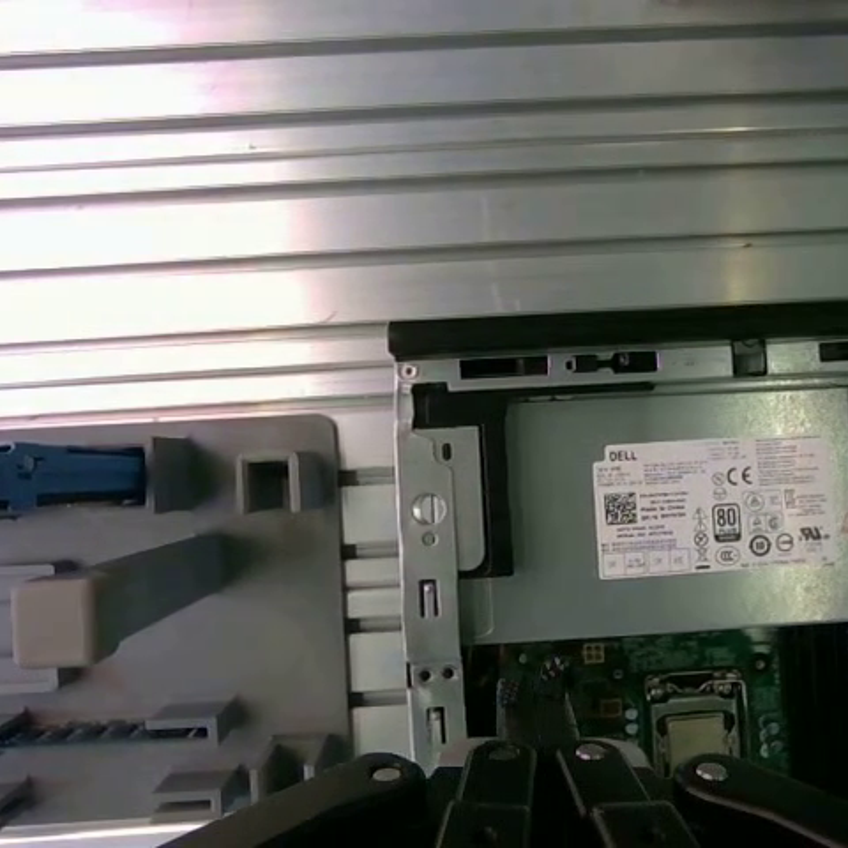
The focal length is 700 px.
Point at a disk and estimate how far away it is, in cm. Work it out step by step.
Pixel: (32, 474)
Opposite edges: (35, 444), (39, 506)
Size in pixels = sqrt((39 - 35)^2 + (506 - 444)^2) = 62 px
Real size ≈ 2.3 cm
Distance = focal length * real size / size in pixels = 700 * 2.3 / 62 = 26.0 cm
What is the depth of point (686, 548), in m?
0.222
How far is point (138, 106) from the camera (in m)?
0.382
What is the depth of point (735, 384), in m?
0.222
